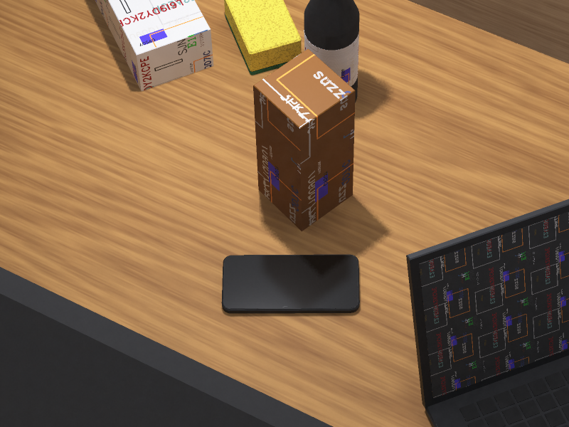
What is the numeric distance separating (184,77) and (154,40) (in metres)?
0.07

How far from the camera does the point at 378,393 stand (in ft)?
5.80

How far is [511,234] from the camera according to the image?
5.407ft

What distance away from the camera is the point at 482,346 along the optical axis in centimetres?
172.3

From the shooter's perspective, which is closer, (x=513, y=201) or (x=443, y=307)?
(x=443, y=307)

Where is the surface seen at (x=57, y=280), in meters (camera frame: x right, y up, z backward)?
(-0.242, -0.071, -1.853)

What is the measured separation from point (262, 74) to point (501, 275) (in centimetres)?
46.3

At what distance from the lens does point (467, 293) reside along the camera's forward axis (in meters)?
1.67

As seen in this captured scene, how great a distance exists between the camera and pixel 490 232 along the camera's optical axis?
163.7 centimetres

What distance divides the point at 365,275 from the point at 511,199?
7.41 inches

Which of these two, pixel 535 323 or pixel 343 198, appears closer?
pixel 535 323

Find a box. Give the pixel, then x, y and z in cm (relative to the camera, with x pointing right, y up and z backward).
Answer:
[304, 139], at (2.0, 7.5, -175.1)

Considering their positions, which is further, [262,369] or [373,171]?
[373,171]

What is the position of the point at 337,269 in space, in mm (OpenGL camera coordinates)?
(56, -59, -1845)

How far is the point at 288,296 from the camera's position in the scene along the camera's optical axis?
1.83 m

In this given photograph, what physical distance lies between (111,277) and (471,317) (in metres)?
0.40

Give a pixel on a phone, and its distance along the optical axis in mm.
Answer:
[290,284], 1835 mm

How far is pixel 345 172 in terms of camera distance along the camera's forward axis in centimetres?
186.0

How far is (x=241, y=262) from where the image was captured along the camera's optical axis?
185.2 cm
